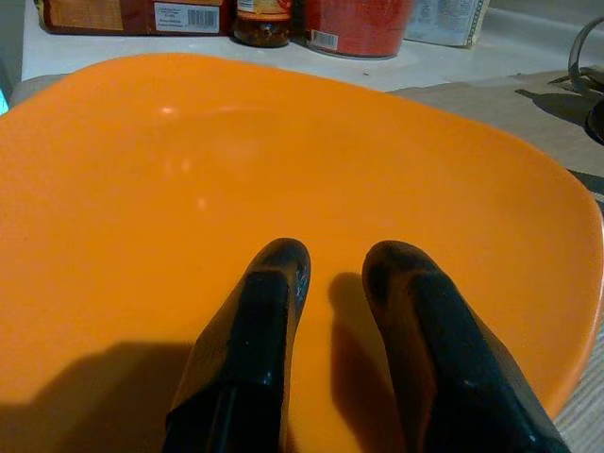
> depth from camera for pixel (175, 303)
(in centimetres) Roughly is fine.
Looks like 11 centimetres.
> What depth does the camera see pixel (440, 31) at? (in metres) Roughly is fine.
Somewhere near 0.48 metres.
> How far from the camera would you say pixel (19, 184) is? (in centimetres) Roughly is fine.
It's about 13 centimetres away.
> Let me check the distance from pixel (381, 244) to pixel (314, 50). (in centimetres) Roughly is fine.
About 36 centimetres apart.
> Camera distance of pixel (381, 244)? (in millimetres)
It's roughly 99 millimetres from the lens.
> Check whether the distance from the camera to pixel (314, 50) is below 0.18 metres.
no
